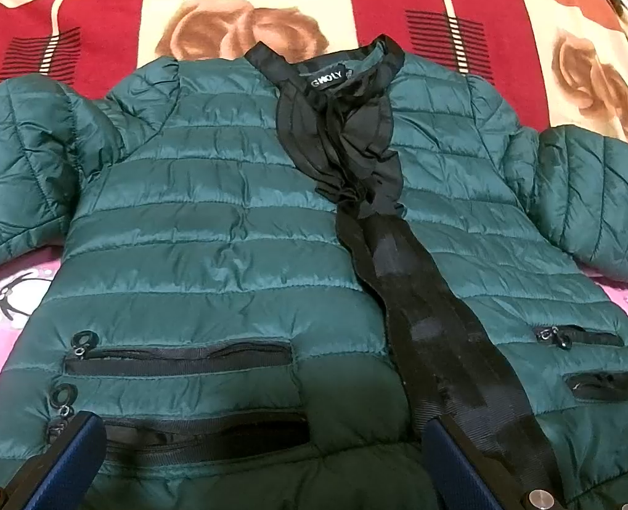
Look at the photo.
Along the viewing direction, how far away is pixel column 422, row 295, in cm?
21.9 cm
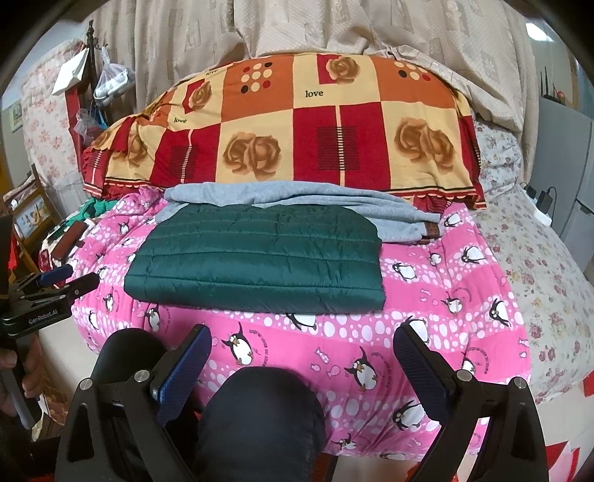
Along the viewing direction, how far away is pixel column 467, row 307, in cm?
31.6 cm
